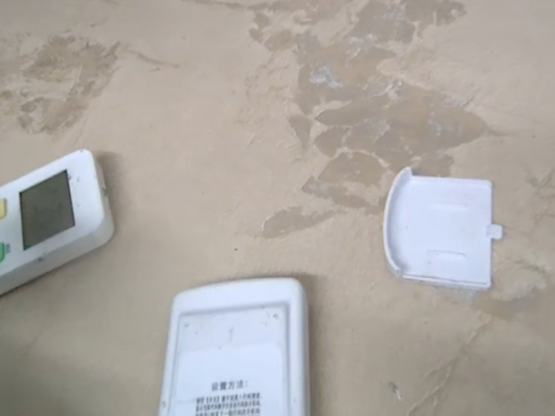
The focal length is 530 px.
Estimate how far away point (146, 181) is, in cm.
28.1
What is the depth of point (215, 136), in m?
0.289
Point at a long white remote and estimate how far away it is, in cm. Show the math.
Position in the image: (236, 407)
Edges: (160, 408), (308, 408)
Size in pixels = 308 - 160 = 148 px
Real size ≈ 5.6 cm
Distance from the camera = focal length × real size / size in pixels = 530 × 5.6 / 148 = 20.1 cm
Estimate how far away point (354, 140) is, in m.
0.266
